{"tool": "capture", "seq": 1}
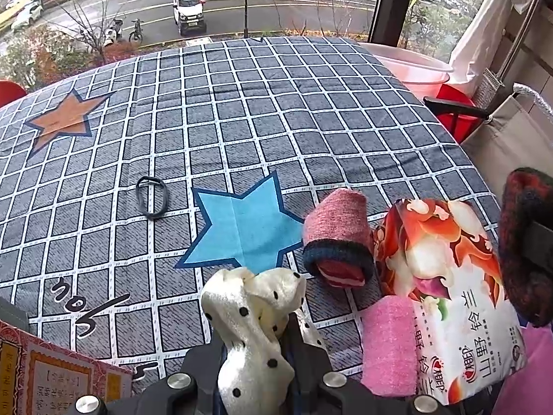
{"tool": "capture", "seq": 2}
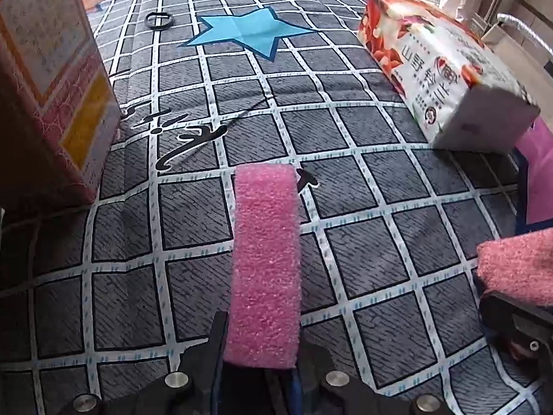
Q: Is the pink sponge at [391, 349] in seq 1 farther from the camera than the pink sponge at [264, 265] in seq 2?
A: Yes.
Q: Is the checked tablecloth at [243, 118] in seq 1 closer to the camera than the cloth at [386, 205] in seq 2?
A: No.
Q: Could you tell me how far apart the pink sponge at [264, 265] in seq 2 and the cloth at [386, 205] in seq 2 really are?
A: About 0.095 m.
